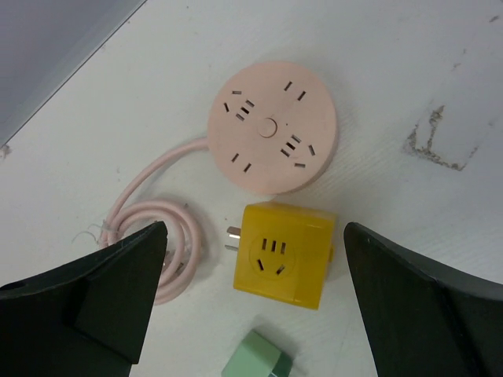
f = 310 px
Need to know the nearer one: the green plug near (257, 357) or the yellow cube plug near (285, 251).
yellow cube plug
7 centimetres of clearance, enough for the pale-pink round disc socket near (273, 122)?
no
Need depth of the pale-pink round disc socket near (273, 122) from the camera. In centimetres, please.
23.0
